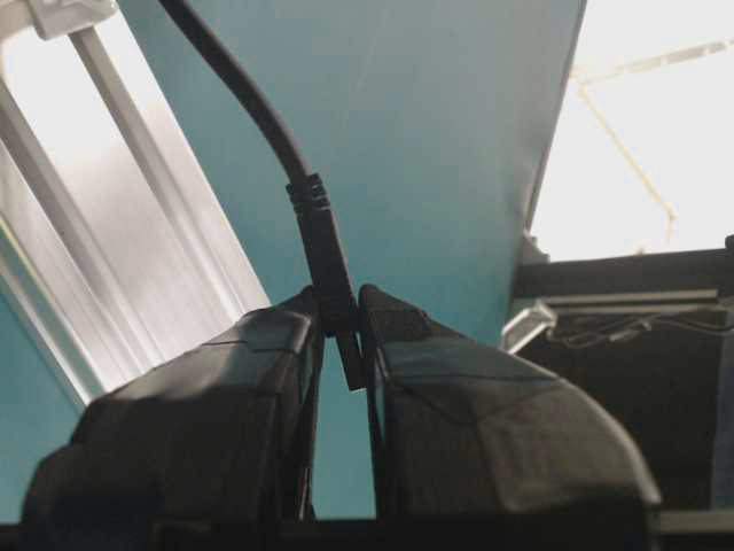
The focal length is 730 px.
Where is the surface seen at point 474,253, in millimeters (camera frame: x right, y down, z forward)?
(59, -8, 357)

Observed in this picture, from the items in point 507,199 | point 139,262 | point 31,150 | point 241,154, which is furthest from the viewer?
point 507,199

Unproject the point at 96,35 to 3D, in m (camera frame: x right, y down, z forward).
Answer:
(-0.069, -0.063, 0.194)

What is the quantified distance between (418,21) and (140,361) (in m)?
0.21

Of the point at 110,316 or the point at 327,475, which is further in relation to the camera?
the point at 327,475

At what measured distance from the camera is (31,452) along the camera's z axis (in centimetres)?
20.4

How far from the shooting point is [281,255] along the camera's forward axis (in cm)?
27.1

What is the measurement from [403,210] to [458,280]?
1.91 inches

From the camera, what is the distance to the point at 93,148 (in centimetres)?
19.5

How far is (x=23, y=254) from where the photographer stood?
0.596 ft

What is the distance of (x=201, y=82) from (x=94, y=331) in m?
0.10

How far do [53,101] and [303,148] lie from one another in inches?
4.36

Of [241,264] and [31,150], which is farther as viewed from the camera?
[241,264]

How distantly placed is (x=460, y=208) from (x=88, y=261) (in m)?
0.20

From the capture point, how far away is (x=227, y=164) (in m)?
0.26

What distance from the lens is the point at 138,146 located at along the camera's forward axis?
0.671 ft

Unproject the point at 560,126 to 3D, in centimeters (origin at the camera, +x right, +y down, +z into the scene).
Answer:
(12.1, -8.4, 42.6)

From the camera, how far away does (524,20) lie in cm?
40.0

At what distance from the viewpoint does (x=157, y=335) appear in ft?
0.68

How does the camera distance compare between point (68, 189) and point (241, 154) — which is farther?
point (241, 154)

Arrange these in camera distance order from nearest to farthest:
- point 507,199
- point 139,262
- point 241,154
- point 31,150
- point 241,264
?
point 31,150
point 139,262
point 241,264
point 241,154
point 507,199

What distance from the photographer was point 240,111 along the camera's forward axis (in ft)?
0.86
